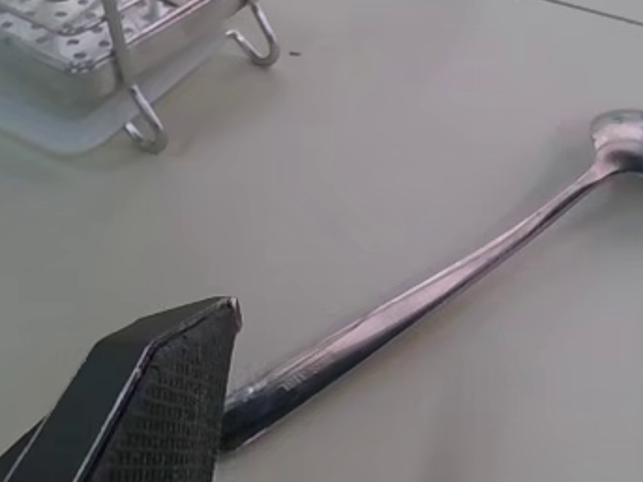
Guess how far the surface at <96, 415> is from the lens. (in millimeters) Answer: About 68 millimeters from the camera.
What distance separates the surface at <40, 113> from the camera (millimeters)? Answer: The depth is 244 millimeters.
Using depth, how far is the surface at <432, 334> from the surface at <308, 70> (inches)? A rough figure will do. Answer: They're about 5 inches apart.
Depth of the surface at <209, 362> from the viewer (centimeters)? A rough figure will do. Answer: 9 centimeters, roughly.
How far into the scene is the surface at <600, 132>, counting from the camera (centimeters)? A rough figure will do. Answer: Approximately 23 centimeters.
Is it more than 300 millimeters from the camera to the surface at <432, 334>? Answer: nope
